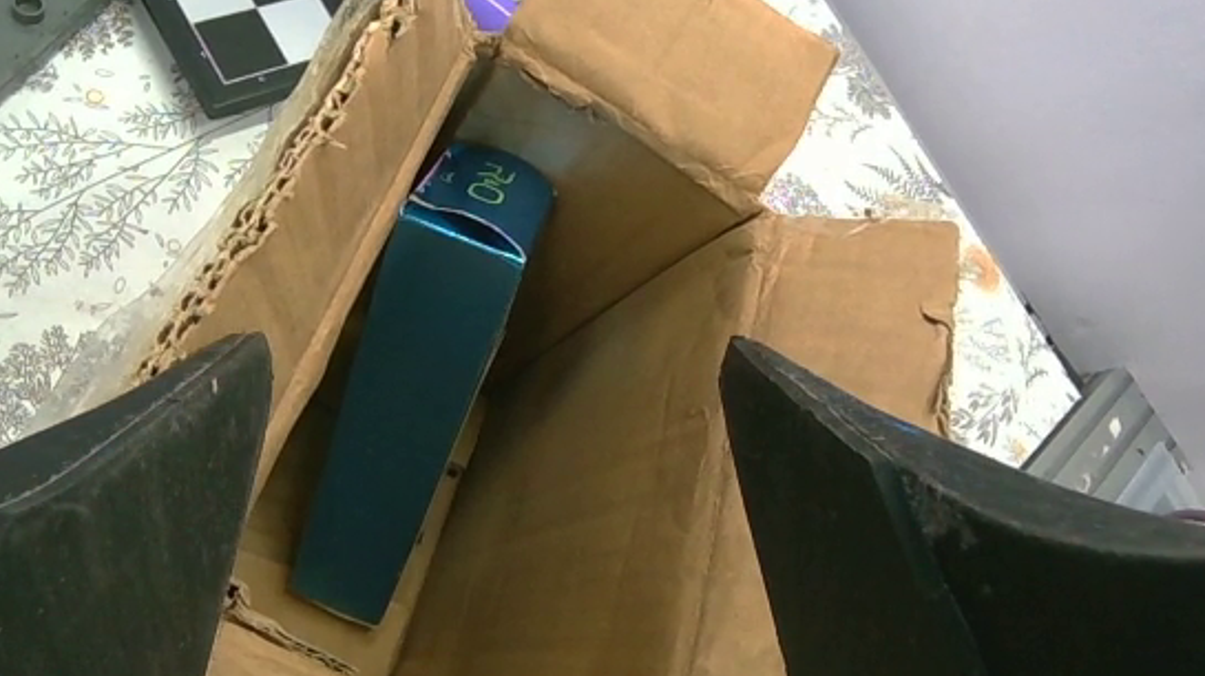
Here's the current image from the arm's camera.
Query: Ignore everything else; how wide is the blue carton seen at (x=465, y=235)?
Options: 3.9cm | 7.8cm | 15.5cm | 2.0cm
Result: 3.9cm
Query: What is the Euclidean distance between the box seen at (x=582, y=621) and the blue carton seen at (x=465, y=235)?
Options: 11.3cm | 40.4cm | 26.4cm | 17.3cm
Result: 11.3cm
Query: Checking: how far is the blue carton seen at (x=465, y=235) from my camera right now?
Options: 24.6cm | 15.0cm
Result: 24.6cm
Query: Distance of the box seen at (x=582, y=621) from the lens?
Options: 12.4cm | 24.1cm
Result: 24.1cm
